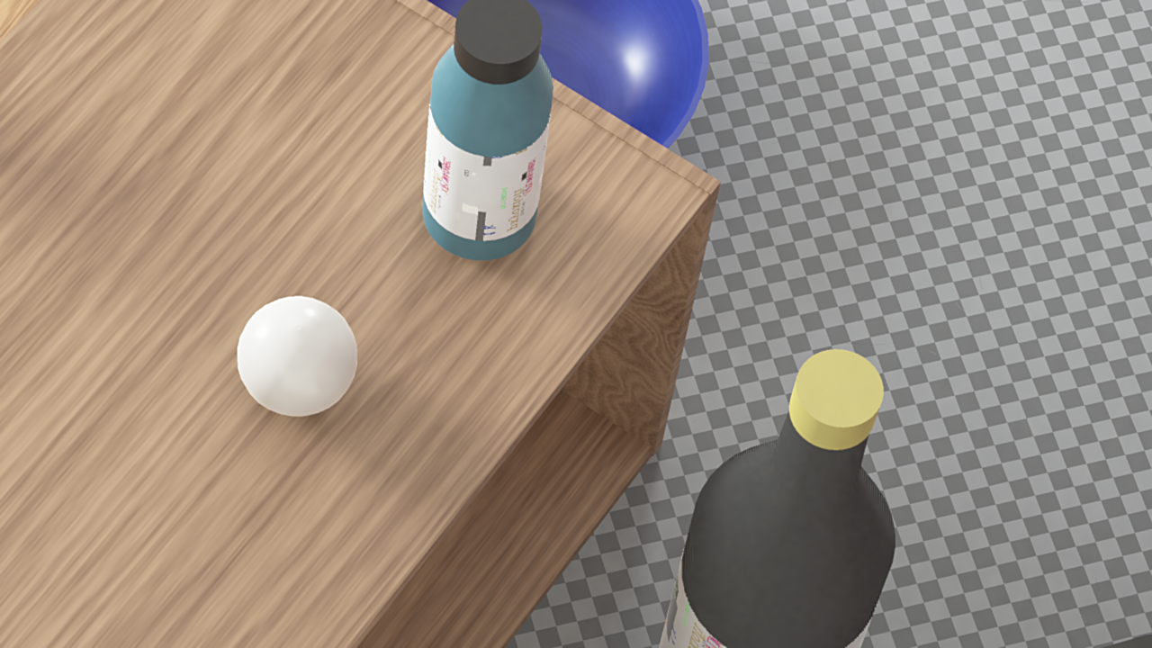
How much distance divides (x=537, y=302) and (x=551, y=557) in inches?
8.46

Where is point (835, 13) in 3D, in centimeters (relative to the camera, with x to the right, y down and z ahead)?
(12.2, -14.6, 158.5)

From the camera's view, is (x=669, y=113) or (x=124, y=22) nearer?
(x=124, y=22)

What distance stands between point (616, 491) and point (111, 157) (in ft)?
0.985

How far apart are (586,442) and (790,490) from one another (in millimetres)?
281

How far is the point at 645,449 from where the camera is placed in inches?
57.39

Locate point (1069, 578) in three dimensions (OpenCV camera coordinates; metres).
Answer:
(0.213, 0.110, 1.452)

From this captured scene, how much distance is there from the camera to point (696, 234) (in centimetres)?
130.0

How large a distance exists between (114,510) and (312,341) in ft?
0.305

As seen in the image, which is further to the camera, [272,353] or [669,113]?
[669,113]

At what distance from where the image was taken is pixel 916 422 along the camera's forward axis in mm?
1483

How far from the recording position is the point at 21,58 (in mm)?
1276

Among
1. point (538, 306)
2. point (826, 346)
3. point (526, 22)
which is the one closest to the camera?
point (526, 22)

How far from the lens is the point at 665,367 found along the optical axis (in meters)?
1.396

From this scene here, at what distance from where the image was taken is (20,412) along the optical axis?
3.951ft

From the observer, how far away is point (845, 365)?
45.21 inches

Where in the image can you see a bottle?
[488,131]

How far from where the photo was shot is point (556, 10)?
156.2 centimetres
